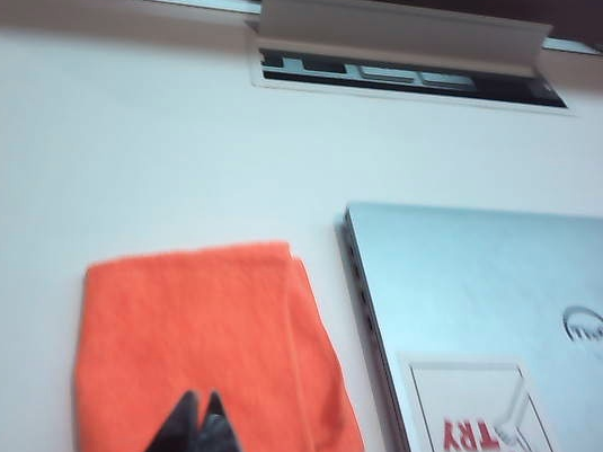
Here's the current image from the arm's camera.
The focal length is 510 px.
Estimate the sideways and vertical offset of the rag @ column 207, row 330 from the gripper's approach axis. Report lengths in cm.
2.1 cm left / 14.9 cm down

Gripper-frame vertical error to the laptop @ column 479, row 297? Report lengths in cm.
15.9 cm down

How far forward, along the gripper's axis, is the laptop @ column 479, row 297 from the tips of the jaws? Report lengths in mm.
approximately 233 mm

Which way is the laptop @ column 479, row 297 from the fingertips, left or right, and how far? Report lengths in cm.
17.2 cm right

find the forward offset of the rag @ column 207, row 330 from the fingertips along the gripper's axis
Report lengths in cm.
approximately 18.4 cm

